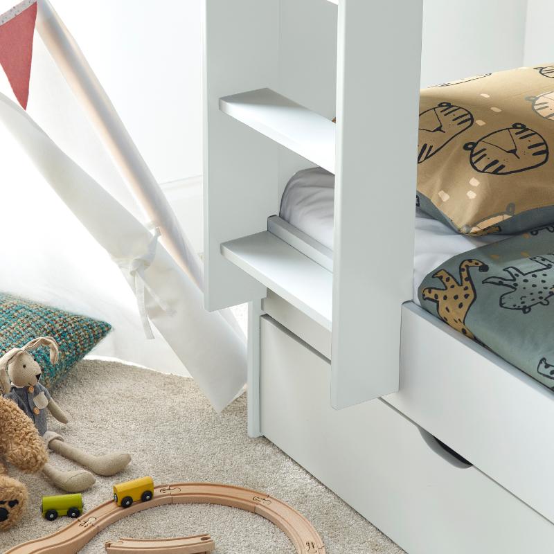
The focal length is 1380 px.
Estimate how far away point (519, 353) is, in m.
2.326
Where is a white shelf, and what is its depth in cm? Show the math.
Position in the image: (284, 123)
Edges: (224, 97), (334, 151)
Span in pixels = √((334 − 224)² + (151 − 97)²) = 123 px
Actual span ≈ 22.8 cm
Depth = focal length × actual span ÷ span in pixels = 1380 × 22.8 ÷ 123 = 255.8 cm
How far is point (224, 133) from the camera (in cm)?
275.1
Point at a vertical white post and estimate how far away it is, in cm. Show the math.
Position in the image: (253, 369)
Edges: (253, 301), (253, 437)
Span in pixels = 437 − 301 = 136 px
Actual span ≈ 30.1 cm
Depth = focal length × actual span ÷ span in pixels = 1380 × 30.1 ÷ 136 = 305.4 cm
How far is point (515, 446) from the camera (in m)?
2.360
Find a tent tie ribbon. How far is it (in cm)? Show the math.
Position in the image: (141, 284)
Edges: (149, 338), (155, 228)
Span in pixels = √((155 − 149)² + (338 − 228)²) = 110 px
Actual span ≈ 25.0 cm
Depth = focal length × actual span ÷ span in pixels = 1380 × 25.0 ÷ 110 = 313.6 cm
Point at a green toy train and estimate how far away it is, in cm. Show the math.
Position in the image: (61, 506)
Edges: (41, 509), (82, 503)
Span in pixels = √((82 − 41)² + (509 − 503)²) = 41 px
Actual span ≈ 8.4 cm
Depth = focal length × actual span ÷ span in pixels = 1380 × 8.4 ÷ 41 = 282.7 cm
